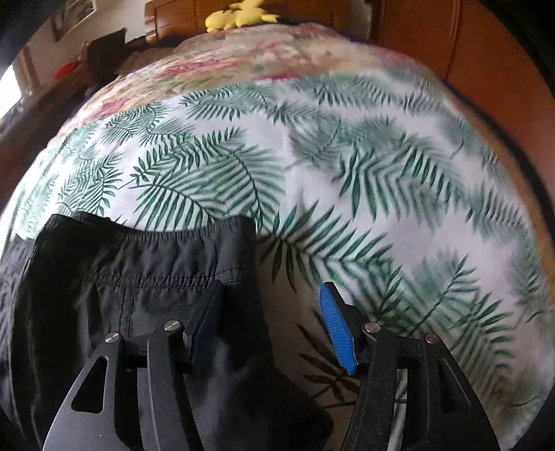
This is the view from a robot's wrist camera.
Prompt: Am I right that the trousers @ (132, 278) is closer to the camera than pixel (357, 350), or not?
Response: no

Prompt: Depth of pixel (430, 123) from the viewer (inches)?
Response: about 8.2 in

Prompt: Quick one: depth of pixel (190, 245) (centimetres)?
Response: about 15.2 cm

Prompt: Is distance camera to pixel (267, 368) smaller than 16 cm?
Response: yes

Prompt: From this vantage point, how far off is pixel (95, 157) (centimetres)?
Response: about 27.7 cm

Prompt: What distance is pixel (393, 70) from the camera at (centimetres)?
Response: about 30.4 cm

